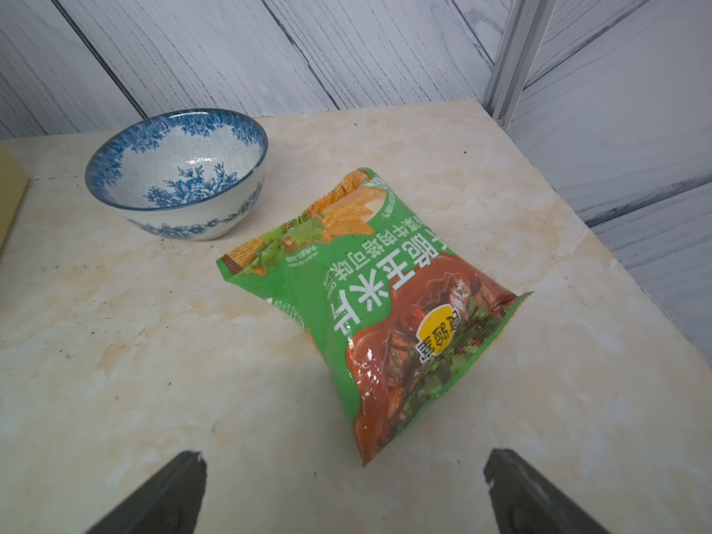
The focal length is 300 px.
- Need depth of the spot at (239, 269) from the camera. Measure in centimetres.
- About 15.5 centimetres
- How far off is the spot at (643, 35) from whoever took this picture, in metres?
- About 0.263 metres
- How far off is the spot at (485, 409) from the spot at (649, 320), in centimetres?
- About 13.0 centimetres
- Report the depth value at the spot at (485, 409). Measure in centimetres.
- About 15.8 centimetres
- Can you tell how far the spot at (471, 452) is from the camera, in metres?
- About 0.145 metres
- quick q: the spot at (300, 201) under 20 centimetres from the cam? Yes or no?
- No
